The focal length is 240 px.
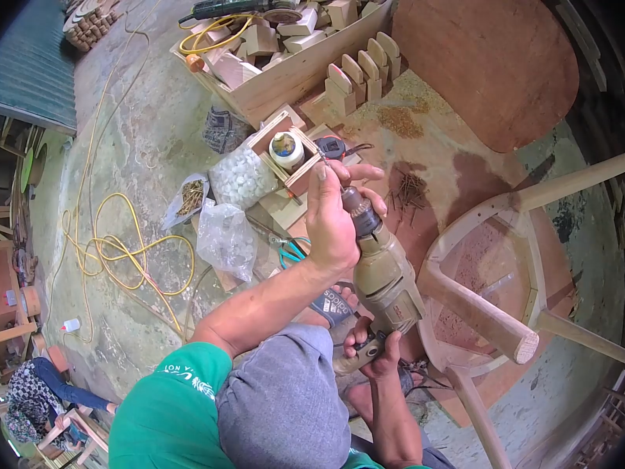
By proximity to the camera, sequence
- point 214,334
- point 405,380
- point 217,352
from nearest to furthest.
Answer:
1. point 217,352
2. point 214,334
3. point 405,380

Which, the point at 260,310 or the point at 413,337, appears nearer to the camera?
the point at 260,310

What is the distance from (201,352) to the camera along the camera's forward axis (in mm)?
227

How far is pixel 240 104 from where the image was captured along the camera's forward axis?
457 millimetres

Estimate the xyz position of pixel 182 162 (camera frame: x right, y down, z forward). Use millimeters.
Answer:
(-405, -228, 647)

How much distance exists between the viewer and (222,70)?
0.434 metres

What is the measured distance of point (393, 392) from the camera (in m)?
0.341

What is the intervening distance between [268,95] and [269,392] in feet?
1.839

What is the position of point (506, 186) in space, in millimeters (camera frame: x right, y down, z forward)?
(600, -153, 552)

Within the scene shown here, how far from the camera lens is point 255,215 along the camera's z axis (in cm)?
62.1

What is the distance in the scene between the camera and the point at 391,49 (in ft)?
1.558

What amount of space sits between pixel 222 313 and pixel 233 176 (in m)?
0.348

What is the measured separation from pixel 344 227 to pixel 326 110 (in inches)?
18.86

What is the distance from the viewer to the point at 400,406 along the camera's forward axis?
0.336 meters

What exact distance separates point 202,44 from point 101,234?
2.557 ft

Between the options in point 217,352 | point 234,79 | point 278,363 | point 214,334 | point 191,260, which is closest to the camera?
point 278,363

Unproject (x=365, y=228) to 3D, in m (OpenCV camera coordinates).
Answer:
(0.061, -0.007, 0.275)

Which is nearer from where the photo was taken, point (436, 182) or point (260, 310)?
point (260, 310)

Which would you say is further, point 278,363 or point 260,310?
point 260,310

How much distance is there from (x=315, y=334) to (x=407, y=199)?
41.3 centimetres

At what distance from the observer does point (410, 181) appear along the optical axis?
22.55 inches

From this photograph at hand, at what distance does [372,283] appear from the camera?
29.0 cm

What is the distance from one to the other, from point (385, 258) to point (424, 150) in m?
0.450
